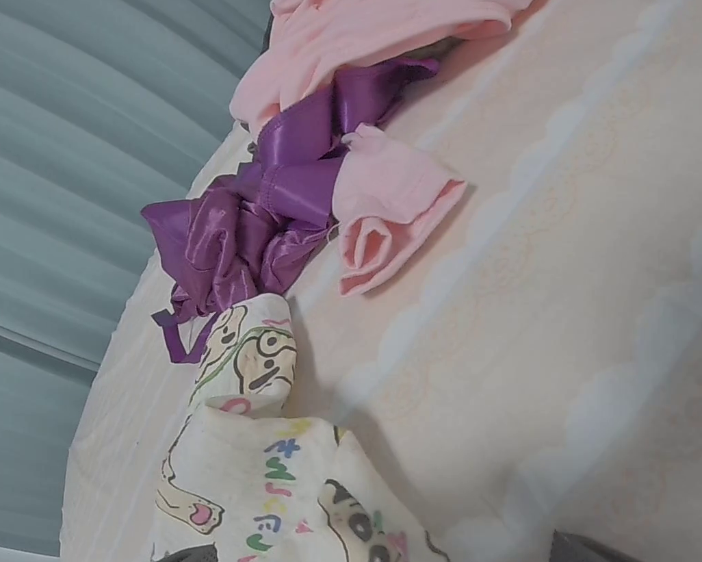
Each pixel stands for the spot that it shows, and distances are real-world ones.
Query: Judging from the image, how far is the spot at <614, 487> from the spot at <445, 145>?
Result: 17.1 cm.
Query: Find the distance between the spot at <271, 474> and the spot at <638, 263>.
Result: 13.9 cm.
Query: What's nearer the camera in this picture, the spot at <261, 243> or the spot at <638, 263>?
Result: The spot at <638, 263>.
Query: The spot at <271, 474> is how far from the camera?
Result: 11.3 cm.
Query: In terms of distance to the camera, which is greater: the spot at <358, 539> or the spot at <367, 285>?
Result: The spot at <367, 285>.
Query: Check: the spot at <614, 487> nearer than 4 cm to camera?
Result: No.
